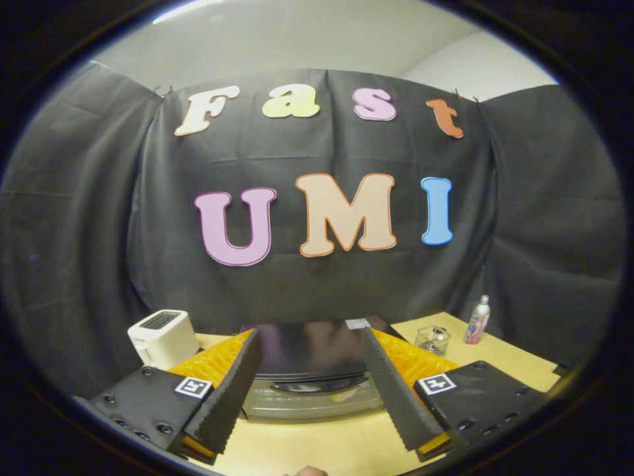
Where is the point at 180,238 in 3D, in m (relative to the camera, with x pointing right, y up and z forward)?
(-0.500, 0.004, 0.683)

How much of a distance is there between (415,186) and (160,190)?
3.245ft

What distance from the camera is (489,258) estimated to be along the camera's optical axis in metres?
0.827

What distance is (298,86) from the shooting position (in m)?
0.696

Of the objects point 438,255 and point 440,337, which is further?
point 438,255

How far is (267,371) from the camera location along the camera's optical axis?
27.3cm

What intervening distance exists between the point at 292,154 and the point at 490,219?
0.941m

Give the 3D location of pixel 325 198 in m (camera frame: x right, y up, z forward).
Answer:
(0.028, 0.152, 0.717)

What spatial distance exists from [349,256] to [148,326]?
694 mm

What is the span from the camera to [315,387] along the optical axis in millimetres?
239

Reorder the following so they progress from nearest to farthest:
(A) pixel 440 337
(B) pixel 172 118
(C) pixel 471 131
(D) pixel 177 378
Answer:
(D) pixel 177 378 → (A) pixel 440 337 → (B) pixel 172 118 → (C) pixel 471 131

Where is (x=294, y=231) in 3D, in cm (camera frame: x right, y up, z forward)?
(-7.6, 2.7, 71.6)

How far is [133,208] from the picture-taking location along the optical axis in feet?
2.118

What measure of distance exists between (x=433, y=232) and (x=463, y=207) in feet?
0.712

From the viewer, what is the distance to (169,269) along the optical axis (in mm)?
683

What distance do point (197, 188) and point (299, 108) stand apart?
52.6 cm

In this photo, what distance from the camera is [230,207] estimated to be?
2.283 ft

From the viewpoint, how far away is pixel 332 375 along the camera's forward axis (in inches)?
10.14

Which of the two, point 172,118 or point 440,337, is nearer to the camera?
point 440,337

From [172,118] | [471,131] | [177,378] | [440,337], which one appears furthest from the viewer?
[471,131]

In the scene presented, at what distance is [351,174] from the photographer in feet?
2.367

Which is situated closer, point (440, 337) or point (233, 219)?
point (440, 337)

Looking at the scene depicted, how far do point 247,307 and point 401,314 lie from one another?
0.600 meters
